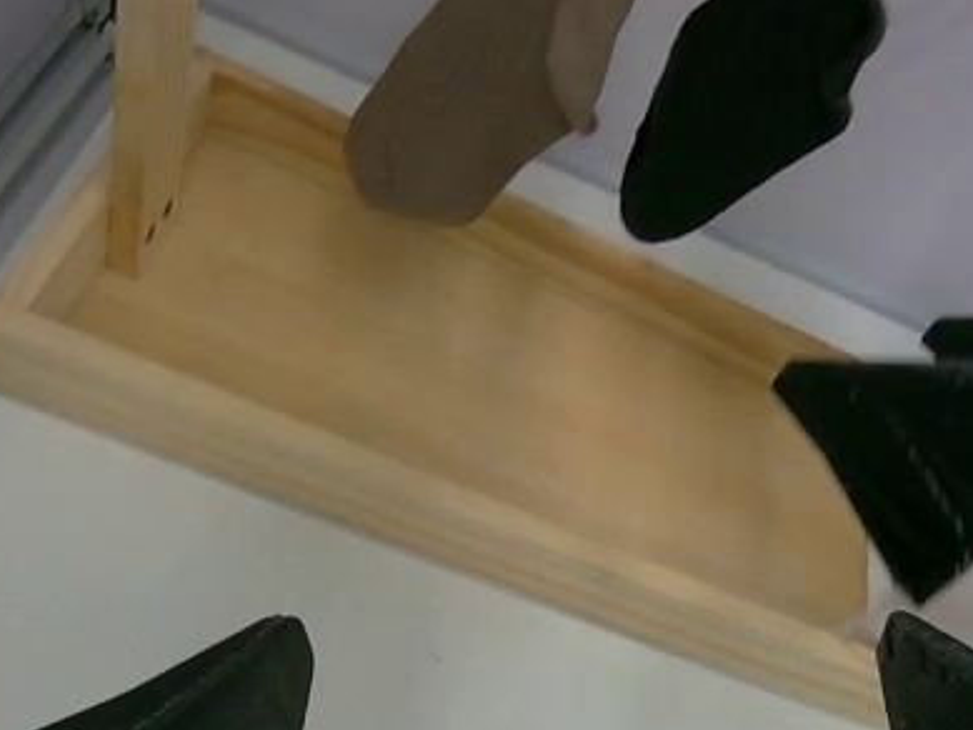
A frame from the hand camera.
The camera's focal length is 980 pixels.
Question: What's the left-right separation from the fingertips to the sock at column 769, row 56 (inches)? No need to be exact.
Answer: right by 2

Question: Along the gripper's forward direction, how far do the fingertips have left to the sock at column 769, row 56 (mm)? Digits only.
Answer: 240

